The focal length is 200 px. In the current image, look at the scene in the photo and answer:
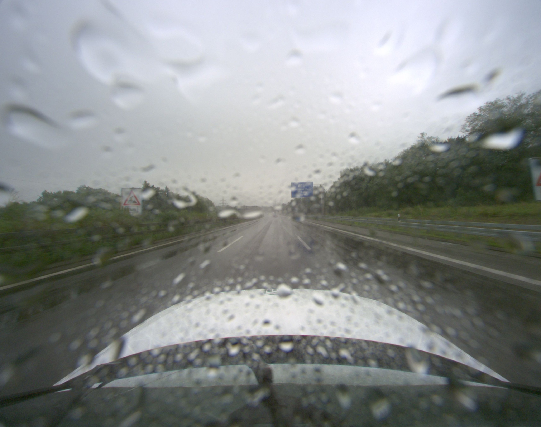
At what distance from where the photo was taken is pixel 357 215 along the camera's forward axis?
3445cm

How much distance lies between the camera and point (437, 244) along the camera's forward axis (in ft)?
28.8

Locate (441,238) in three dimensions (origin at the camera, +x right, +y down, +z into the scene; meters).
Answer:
(8.51, 1.31, 10.28)

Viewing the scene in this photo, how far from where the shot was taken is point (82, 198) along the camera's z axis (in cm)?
1114

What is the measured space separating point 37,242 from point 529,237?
16.5 meters

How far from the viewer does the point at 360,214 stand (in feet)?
110

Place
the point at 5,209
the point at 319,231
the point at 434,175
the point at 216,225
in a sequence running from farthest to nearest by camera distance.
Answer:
1. the point at 319,231
2. the point at 434,175
3. the point at 216,225
4. the point at 5,209

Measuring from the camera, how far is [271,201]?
165 feet

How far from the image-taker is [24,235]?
6.27 metres

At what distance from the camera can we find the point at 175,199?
43.2 ft

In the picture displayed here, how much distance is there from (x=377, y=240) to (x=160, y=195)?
1305 cm

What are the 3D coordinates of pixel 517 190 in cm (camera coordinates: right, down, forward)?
(949, -82, 790)

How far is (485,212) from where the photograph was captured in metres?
13.3

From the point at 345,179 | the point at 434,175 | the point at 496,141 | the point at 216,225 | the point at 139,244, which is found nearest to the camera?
the point at 496,141

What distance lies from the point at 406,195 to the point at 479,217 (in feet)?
75.6

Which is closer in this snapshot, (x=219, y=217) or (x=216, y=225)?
(x=216, y=225)

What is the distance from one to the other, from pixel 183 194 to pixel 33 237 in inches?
289

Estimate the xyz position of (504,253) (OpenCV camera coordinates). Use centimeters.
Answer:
(788, 139, 692)

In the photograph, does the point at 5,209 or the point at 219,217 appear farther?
the point at 219,217

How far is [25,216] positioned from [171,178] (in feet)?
22.6

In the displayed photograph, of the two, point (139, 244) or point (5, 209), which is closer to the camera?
point (5, 209)

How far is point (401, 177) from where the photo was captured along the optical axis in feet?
107

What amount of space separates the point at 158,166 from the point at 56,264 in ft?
24.7
